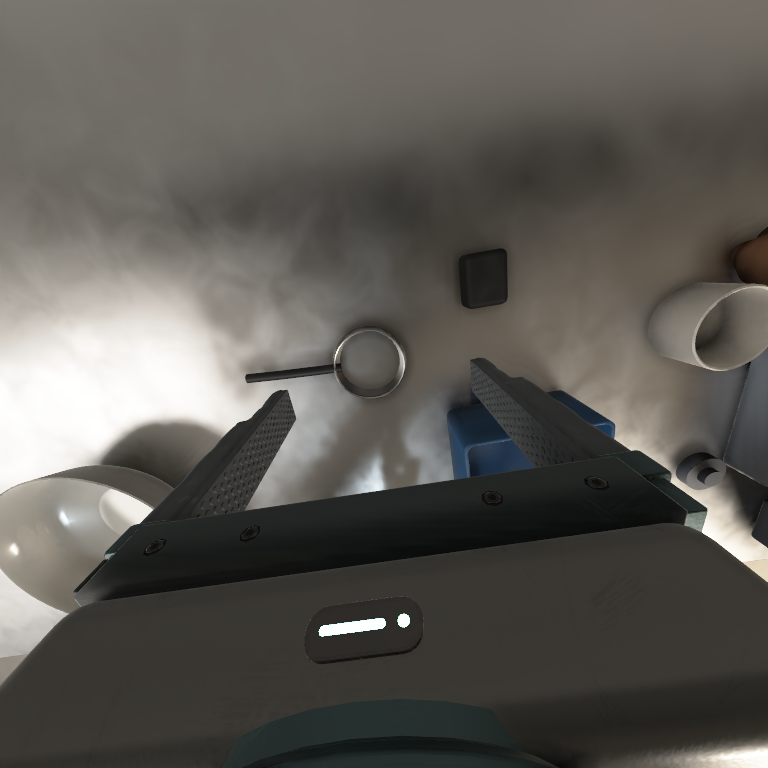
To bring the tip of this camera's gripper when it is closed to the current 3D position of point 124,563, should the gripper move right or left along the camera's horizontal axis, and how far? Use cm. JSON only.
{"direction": "left", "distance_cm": 5.8}

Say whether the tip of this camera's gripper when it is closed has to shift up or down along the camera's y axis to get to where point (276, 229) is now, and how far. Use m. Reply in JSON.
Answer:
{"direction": "up", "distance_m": 0.150}

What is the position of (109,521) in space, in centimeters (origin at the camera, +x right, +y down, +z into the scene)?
(-36.4, 18.2, 38.7)

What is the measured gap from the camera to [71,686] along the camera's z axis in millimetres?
46

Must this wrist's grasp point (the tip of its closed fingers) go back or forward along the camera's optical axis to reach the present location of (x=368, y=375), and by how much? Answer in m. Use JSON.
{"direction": "forward", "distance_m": 0.119}

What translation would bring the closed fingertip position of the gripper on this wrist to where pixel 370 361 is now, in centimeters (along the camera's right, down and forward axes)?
(-1.2, -2.9, 11.3)

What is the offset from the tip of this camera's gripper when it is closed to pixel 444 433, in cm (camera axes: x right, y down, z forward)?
(7.7, 5.6, 14.9)

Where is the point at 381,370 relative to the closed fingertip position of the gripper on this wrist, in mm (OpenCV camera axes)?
(0, -19, 117)

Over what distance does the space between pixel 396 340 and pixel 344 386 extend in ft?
0.24

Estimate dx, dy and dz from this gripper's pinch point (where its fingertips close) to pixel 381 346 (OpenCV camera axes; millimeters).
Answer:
(0, -45, 107)

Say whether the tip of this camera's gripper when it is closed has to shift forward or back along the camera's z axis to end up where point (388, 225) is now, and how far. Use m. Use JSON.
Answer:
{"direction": "forward", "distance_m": 0.068}

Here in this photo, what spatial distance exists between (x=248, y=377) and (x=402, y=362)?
163mm

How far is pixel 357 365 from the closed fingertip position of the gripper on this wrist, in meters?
0.12

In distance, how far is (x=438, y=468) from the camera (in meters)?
0.38

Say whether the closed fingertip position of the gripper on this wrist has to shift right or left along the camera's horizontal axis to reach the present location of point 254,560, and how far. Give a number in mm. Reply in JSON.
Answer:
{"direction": "left", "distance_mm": 26}

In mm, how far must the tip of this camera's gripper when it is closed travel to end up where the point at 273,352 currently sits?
165

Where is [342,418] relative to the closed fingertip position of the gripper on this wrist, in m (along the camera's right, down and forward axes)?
(-0.047, 0.037, 0.139)

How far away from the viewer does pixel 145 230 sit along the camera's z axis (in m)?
0.27

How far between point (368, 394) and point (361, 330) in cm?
7.5

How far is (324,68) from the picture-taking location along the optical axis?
0.24 meters
